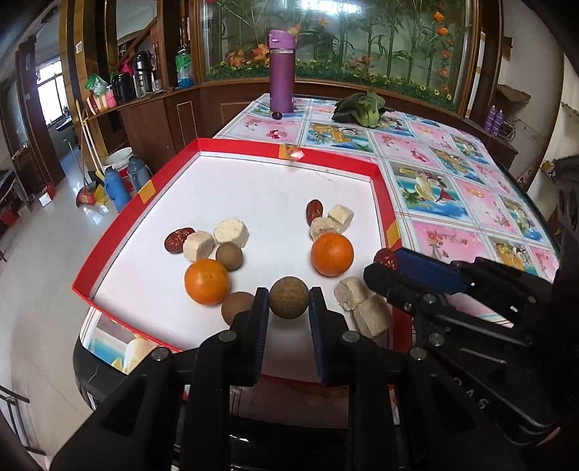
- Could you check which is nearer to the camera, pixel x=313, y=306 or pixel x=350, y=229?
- Looks like pixel x=313, y=306.
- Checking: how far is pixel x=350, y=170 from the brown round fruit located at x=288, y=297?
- ~22.8 cm
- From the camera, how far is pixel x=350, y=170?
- 28.4 cm from the camera.
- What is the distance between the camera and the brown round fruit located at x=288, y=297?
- The camera is 11.0 cm from the brown round fruit located at x=288, y=297.
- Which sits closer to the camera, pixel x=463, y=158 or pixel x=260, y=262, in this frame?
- Pixel x=260, y=262 is the nearer one.
